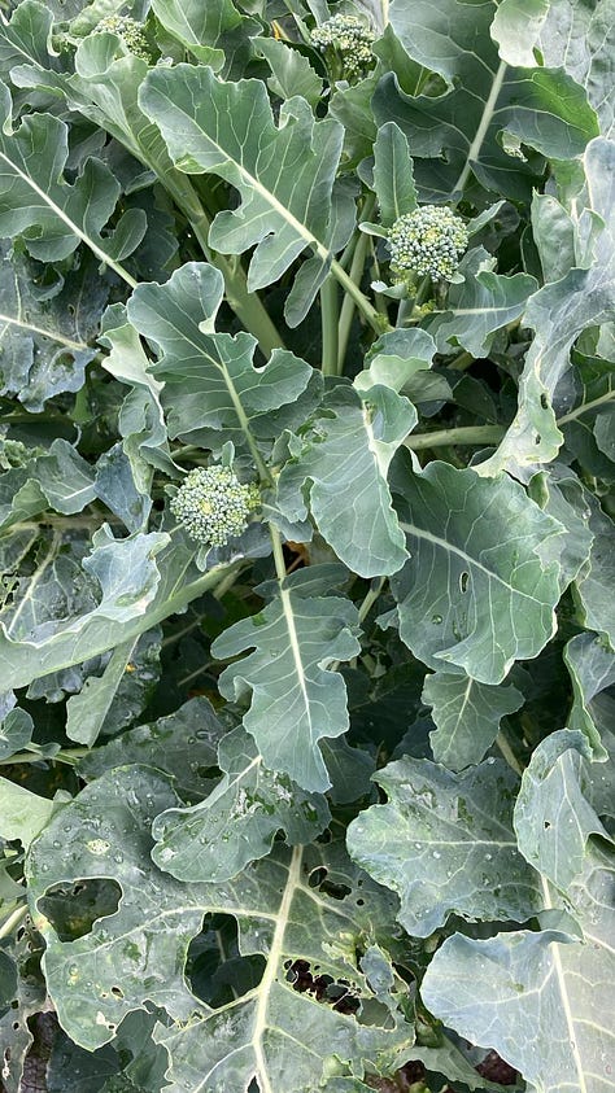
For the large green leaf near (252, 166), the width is 9.2 centimetres.
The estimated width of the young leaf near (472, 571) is 11.8 centimetres.
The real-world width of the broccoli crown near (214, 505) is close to 5.0 centimetres.
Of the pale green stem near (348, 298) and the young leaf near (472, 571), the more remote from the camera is the pale green stem.
